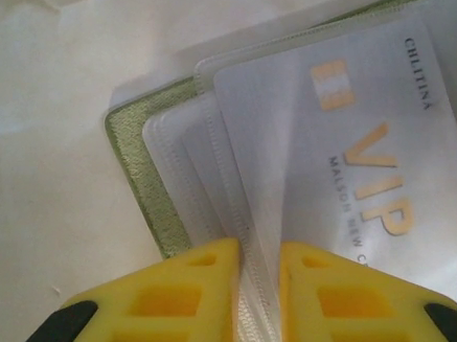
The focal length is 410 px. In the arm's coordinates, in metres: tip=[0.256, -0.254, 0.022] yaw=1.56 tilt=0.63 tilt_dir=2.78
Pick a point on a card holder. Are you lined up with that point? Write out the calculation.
Card holder: at (133, 172)
Spot straight below the gripper: (260, 261)
Gap right in the picture ≈ -0.029 m
Gap up in the picture ≈ 0.020 m
Picture right, in the arm's axes = (cos(yaw), sin(yaw)) = (cos(1.56), sin(1.56)) = (0.011, 1.000)
Picture up, in the arm's axes = (-sin(yaw), cos(yaw)) = (-1.000, 0.011)
Move = gap right * picture right + gap up * picture up = -0.029 * (0.011, 1.000) + 0.020 * (-1.000, 0.011) = (-0.020, -0.029) m
New position = tip + move = (0.256, -0.254) + (-0.020, -0.029) = (0.236, -0.283) m
Length of the move = sqrt((-0.020)^2 + (-0.029)^2) = 0.035 m
Lined up (within 0.02 m)? 0.035 >= 0.02, so no
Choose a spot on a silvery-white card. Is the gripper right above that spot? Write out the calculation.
Silvery-white card: at (347, 160)
Spot straight below the gripper: (260, 261)
Gap right in the picture ≈ 0.020 m
Gap up in the picture ≈ 0.023 m
Picture right, in the arm's axes = (cos(yaw), sin(yaw)) = (cos(1.56), sin(1.56)) = (0.011, 1.000)
Picture up, in the arm's axes = (-sin(yaw), cos(yaw)) = (-1.000, 0.011)
Move = gap right * picture right + gap up * picture up = 0.020 * (0.011, 1.000) + 0.023 * (-1.000, 0.011) = (-0.023, 0.020) m
New position = tip + move = (0.256, -0.254) + (-0.023, 0.020) = (0.233, -0.234) m
Length of the move = sqrt((-0.023)^2 + 0.020^2) = 0.030 m
Lined up (within 0.02 m)? 0.030 >= 0.02, so no
